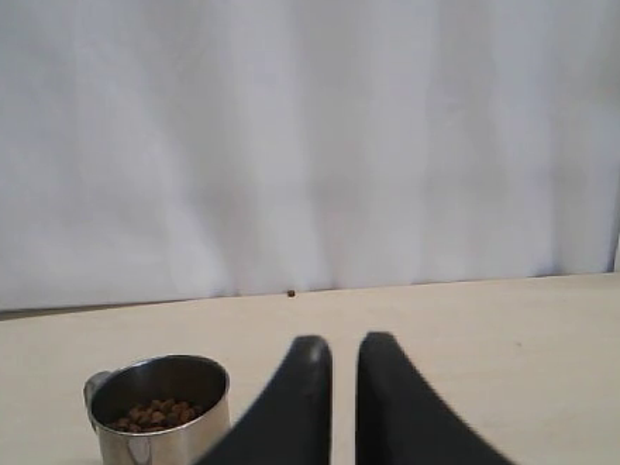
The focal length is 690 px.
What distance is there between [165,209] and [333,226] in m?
0.17

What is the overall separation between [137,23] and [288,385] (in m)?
0.59

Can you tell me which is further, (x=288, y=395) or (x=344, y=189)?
(x=344, y=189)

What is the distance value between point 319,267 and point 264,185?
0.11m

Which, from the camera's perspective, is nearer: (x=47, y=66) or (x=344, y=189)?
(x=47, y=66)

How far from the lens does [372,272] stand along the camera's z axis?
732mm

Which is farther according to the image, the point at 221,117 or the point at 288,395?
the point at 221,117

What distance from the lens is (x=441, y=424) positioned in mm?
85

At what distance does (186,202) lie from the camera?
68.9 centimetres

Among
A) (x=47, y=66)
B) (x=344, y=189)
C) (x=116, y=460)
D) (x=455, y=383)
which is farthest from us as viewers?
(x=344, y=189)

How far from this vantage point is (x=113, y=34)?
63.0 centimetres

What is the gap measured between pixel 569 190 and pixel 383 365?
0.67 meters

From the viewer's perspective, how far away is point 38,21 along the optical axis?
62.2cm

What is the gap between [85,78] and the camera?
2.105ft

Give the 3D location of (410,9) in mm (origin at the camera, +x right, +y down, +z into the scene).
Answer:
(93, -206, 640)

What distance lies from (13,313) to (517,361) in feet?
1.62

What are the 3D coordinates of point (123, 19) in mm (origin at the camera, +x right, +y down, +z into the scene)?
(-167, -191, 626)

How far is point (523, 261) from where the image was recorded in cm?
74.3

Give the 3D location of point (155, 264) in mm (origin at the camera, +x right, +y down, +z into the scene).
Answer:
(-157, 32, 709)

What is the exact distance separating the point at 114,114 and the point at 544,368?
44.4 cm

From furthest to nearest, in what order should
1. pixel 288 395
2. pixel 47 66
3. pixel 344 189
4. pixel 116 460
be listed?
pixel 344 189
pixel 47 66
pixel 116 460
pixel 288 395

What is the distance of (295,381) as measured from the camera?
96 millimetres

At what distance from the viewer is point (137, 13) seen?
24.61 inches
